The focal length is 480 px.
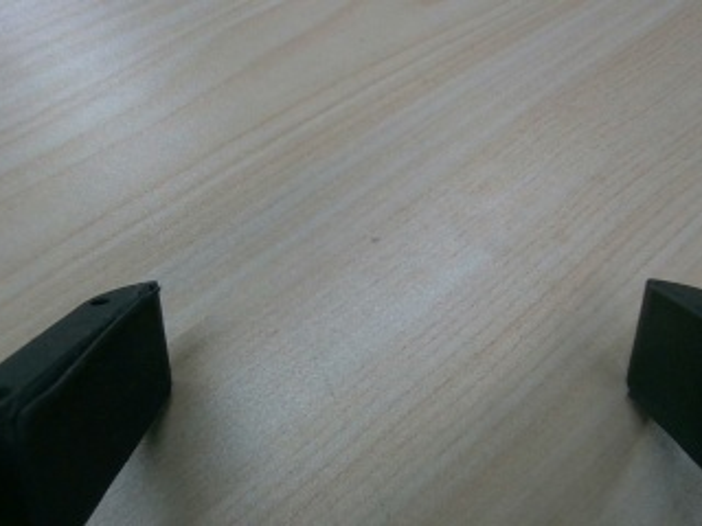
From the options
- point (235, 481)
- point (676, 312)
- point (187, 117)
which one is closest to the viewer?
point (676, 312)

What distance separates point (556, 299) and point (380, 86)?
88mm

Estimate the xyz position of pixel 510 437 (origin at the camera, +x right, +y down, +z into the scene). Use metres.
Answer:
(0.039, 0.043, 0.116)

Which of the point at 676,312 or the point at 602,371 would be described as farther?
the point at 602,371

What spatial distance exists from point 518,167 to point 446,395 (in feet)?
0.249

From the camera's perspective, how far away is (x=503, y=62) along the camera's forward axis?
164 mm

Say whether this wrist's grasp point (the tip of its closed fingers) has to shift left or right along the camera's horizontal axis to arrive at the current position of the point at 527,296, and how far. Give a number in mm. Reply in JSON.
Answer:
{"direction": "right", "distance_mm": 38}

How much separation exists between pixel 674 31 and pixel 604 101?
0.157 feet

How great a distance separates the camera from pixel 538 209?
143mm

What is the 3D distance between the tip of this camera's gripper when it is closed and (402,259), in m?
0.024

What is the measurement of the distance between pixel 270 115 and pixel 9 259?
85mm

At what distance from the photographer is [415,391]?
12.1 cm

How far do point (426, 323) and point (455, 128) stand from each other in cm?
6.7

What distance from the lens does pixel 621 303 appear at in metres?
0.131

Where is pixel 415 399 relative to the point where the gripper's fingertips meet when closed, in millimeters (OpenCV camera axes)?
(5, 27, 6)

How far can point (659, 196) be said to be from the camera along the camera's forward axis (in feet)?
0.479

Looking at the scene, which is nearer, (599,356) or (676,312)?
(676,312)

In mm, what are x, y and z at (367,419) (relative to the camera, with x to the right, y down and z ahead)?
(4, 39, 118)

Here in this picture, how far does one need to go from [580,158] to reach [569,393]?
0.076 m

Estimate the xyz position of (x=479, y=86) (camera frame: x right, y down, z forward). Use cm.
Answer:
(4.3, -5.9, 15.9)

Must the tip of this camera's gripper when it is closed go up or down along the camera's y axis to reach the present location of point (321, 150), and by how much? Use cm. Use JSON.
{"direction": "up", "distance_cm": 4.3}

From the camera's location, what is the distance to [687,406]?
0.265 ft

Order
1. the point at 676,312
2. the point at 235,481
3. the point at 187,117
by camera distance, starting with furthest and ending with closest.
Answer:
the point at 187,117
the point at 235,481
the point at 676,312

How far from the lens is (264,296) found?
0.130m

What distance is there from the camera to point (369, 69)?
0.161 metres

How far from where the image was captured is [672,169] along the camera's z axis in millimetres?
150
